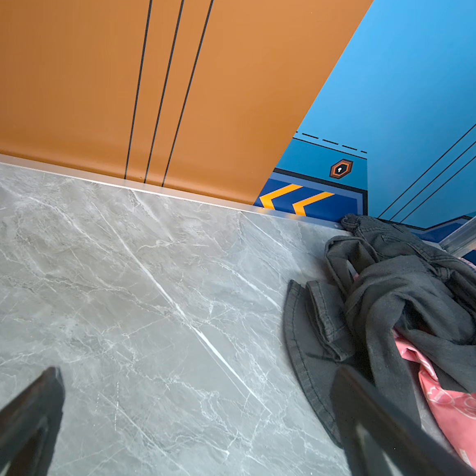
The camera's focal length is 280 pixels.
<question>Work out how far left or right the cloth at <417, 292> is from the claw. In cm, please. Roughly is fine.</question>
<answer>right by 30 cm</answer>
<question>In the approach direction, what's the distance between the fingertips and the cloth at <417, 292> in cm? Roughly is fine.</question>
<answer>about 24 cm</answer>
